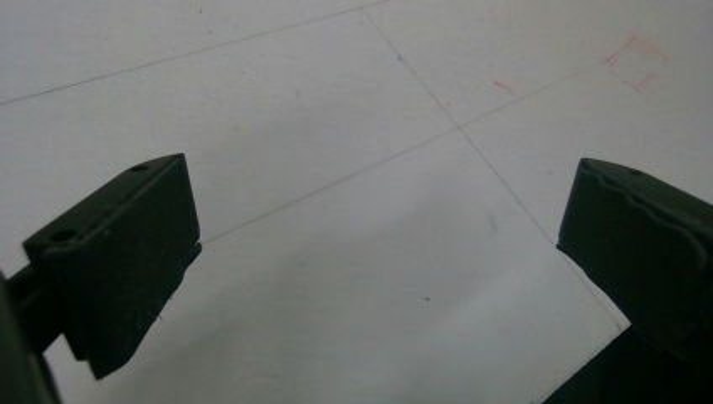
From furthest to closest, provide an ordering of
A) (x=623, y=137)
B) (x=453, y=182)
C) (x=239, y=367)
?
(x=623, y=137) → (x=453, y=182) → (x=239, y=367)

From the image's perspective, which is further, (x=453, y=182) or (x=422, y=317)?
(x=453, y=182)

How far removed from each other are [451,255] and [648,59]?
195mm

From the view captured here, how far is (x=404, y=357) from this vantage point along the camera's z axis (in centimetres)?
12.6

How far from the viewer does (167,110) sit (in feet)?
0.511

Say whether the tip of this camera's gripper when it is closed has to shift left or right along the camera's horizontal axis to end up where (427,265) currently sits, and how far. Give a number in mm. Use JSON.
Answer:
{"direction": "right", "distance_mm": 23}

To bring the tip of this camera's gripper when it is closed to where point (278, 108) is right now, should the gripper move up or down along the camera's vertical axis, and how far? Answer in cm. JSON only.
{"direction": "up", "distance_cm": 3.8}

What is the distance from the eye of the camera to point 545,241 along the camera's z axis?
15.6cm

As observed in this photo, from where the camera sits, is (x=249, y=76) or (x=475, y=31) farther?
(x=475, y=31)

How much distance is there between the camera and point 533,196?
16.5 centimetres

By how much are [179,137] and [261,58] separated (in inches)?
2.27

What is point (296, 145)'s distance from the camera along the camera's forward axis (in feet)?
0.518

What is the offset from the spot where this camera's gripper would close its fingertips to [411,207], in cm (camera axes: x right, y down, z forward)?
(1.8, 0.7, 4.5)

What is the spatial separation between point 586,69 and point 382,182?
0.150 metres

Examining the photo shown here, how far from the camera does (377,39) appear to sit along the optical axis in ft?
0.642

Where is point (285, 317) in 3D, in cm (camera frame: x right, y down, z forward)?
(-2.5, 4.0, 12.6)

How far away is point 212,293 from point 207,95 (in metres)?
0.089

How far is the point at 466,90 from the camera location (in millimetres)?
189

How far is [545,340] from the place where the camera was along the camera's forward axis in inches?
5.36

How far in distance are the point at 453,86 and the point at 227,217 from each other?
0.422ft

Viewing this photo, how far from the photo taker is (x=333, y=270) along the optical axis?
0.446ft

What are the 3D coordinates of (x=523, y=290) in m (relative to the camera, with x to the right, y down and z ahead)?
(0.066, 0.035, 0.144)

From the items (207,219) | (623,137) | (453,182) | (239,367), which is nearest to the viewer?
(239,367)

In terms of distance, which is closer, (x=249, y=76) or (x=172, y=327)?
(x=172, y=327)

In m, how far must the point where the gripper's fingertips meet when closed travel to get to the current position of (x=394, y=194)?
0.048

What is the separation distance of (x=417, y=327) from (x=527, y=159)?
9.9 cm

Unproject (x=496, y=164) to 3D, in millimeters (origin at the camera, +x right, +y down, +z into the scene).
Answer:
(65, -18, 170)
